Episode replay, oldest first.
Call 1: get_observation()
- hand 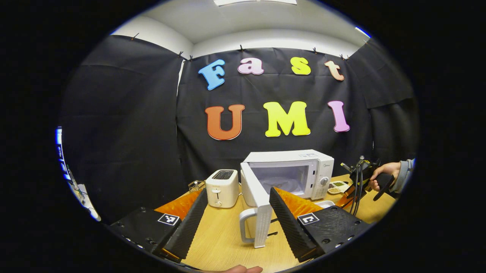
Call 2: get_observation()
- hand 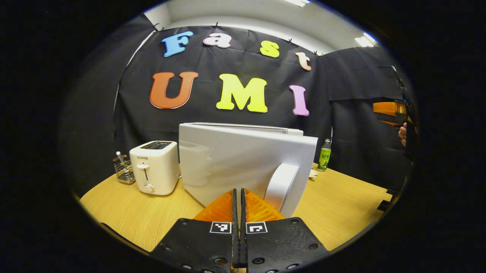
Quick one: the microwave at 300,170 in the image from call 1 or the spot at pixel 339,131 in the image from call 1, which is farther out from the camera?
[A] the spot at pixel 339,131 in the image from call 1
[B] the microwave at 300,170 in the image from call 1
[A]
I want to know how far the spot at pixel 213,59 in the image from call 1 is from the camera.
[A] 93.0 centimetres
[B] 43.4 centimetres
[A]
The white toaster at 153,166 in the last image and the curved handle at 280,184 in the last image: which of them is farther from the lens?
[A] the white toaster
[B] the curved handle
[A]
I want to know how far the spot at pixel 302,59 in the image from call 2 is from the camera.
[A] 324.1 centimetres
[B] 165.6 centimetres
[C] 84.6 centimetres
[C]
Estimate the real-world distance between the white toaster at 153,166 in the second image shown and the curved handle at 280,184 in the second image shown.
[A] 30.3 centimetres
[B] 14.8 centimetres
[A]
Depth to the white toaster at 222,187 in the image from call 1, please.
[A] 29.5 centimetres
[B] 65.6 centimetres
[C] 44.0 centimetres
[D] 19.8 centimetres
[C]
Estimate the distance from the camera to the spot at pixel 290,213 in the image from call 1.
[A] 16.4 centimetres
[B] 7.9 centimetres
[B]
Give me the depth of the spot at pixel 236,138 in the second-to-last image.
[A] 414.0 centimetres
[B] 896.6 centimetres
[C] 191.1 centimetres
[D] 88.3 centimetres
[D]
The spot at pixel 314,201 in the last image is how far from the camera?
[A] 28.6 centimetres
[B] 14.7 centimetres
[A]
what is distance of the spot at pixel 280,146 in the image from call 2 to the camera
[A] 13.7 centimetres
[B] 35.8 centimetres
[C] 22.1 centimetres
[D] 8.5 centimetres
[A]
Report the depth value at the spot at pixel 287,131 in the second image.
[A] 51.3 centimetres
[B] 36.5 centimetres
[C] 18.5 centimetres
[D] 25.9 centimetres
[B]
